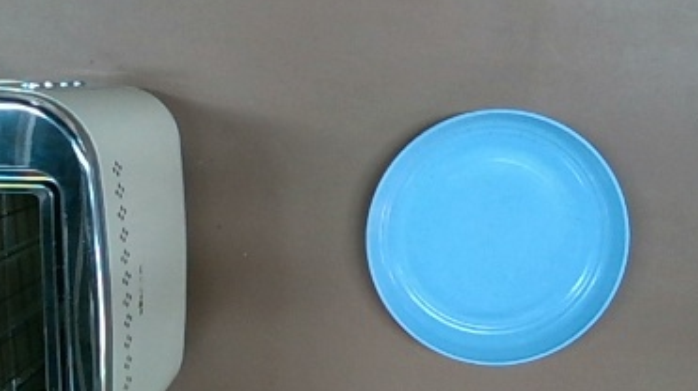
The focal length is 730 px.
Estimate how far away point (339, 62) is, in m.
0.558
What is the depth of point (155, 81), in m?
0.563
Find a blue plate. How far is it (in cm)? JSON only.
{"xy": [497, 232], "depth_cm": 56.4}
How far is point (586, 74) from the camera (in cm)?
55.5
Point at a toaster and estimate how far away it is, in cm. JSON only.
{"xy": [49, 177], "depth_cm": 39.0}
